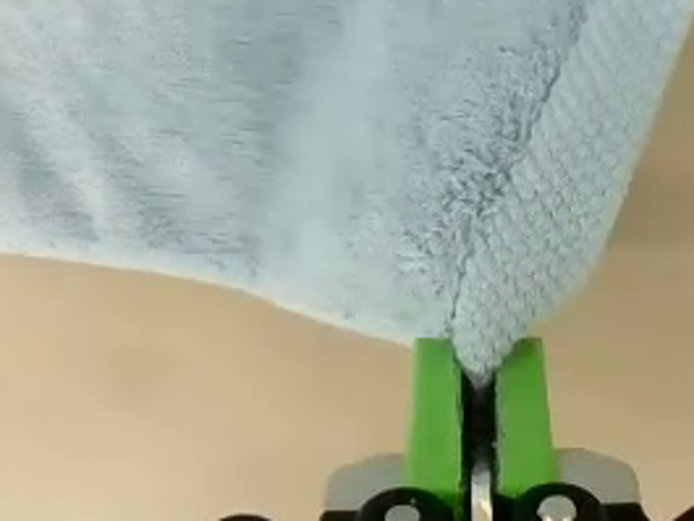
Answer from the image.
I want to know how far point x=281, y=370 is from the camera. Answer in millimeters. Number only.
265
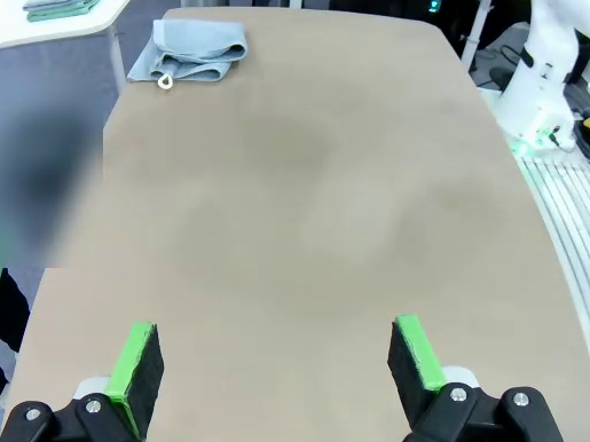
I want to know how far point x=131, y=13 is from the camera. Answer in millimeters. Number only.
2722
